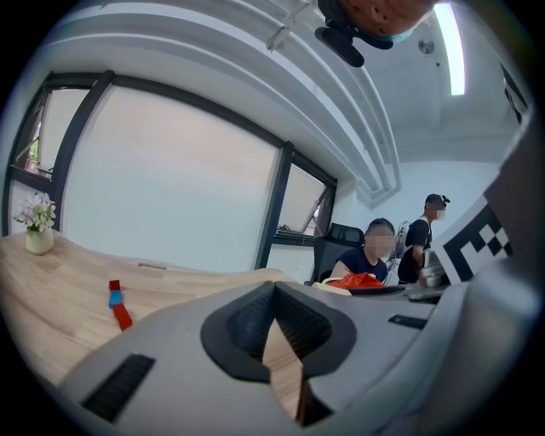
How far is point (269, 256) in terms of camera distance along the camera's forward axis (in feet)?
3.666

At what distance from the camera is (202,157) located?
787mm

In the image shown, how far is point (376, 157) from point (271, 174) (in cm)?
126.2

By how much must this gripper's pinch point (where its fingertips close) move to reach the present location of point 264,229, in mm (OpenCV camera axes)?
(-63, 68, 968)

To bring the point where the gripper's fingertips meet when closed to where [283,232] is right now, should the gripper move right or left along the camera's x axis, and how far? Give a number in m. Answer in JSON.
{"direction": "right", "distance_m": 0.114}

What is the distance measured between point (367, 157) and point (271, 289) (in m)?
1.764

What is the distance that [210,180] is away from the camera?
0.839m

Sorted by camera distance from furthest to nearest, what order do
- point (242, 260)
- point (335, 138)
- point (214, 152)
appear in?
1. point (335, 138)
2. point (242, 260)
3. point (214, 152)

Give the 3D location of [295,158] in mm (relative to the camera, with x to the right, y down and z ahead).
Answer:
(243, -551, 1180)

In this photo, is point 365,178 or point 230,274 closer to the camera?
point 230,274

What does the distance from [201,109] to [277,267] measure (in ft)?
4.863

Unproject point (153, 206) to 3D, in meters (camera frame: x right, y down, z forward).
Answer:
(-0.735, -0.055, 0.640)

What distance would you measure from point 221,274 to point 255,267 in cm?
54.9

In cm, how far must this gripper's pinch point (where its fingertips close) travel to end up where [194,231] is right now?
87.4

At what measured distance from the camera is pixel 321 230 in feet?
5.355

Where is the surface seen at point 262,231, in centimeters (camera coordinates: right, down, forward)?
(-7.1, 13.7, 109.2)

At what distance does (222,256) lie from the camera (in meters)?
0.930

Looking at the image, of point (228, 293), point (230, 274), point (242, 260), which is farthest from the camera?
point (242, 260)

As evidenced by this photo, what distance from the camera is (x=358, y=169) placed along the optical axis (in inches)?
58.41

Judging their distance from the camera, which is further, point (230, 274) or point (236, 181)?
point (236, 181)

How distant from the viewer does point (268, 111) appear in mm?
764

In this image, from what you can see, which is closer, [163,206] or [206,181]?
[163,206]

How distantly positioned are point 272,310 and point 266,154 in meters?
1.157

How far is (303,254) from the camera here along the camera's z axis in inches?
54.64

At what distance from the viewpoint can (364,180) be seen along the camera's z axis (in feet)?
5.735

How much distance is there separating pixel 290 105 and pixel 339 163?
0.774m

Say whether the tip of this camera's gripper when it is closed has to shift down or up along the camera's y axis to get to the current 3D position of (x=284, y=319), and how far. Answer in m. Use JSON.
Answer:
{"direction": "down", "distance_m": 0.031}
